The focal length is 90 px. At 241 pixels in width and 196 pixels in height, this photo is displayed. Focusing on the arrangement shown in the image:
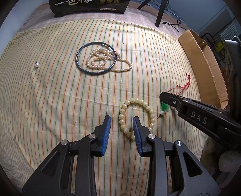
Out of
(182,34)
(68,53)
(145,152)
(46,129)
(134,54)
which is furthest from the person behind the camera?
(182,34)

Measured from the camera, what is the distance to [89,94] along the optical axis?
0.128 meters

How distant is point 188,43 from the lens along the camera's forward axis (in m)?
0.194

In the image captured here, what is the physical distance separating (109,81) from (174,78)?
139 millimetres

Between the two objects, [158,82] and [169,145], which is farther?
[158,82]

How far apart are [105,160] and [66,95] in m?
0.112

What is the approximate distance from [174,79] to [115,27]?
177mm

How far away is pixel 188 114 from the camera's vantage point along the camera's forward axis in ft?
0.251

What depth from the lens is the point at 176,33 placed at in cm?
25.6

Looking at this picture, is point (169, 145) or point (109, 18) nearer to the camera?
point (169, 145)

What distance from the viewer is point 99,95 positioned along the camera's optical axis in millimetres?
131

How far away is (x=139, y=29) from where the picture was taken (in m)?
0.191

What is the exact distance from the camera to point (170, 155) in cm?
6.3

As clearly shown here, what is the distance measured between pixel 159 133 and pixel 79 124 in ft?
0.415

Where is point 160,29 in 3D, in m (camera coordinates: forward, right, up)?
(0.229, 0.130, 0.214)

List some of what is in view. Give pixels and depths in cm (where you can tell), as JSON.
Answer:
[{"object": "pendant", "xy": [164, 107], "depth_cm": 15.1}, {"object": "cream bead bracelet", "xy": [140, 102]}, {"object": "pearl necklace", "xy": [103, 60]}, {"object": "dark bangle", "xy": [77, 59]}, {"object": "lone pearl earring", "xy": [36, 65]}]

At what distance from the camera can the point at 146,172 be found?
0.117m

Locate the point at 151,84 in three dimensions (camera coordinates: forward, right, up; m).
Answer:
(0.156, 0.054, 0.019)
